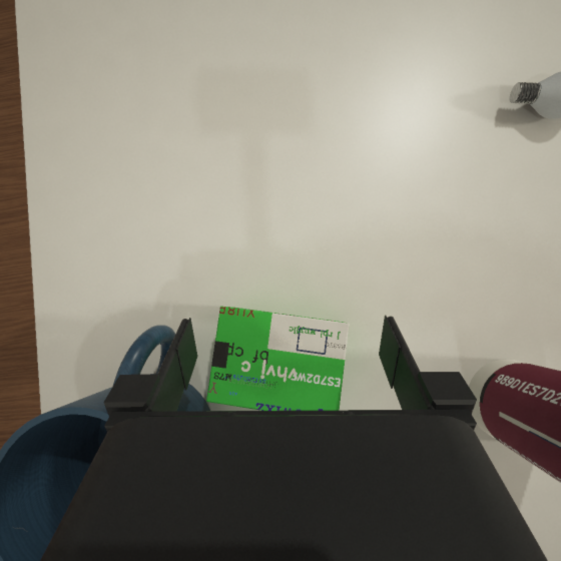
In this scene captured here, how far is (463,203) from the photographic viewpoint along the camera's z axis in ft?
0.72

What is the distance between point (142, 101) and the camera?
24.4 centimetres

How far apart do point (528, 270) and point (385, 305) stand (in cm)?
9.2

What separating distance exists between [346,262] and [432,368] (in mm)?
86

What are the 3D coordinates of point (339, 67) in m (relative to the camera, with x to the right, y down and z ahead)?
(0.041, -0.149, 0.235)

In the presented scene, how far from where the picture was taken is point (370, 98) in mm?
232

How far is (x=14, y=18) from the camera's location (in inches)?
52.16

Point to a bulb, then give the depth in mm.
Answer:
(540, 95), 205 mm

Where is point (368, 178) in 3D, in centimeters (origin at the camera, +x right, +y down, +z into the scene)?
(5.9, -6.9, 22.6)

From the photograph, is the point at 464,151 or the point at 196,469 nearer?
the point at 196,469

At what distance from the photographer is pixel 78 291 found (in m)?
0.23

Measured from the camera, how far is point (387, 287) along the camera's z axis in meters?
0.22

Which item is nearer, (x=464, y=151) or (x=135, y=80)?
(x=464, y=151)

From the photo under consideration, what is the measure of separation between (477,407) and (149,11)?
352 mm

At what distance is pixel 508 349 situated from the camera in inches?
8.26

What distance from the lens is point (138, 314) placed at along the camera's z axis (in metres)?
0.23

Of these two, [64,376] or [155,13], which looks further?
[155,13]

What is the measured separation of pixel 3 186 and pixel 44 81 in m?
1.34

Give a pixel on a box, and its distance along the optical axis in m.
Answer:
(276, 361), 0.184 m
